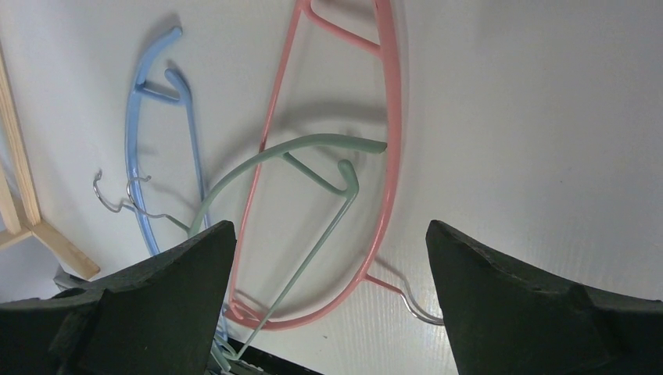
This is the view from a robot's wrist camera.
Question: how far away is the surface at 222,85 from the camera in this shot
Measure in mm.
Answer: 250

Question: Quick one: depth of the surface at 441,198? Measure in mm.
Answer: 213

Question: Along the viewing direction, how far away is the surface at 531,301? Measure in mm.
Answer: 71

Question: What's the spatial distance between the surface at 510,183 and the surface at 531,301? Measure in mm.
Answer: 133

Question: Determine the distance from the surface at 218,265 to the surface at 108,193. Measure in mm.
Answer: 370

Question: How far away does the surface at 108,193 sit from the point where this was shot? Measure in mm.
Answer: 411

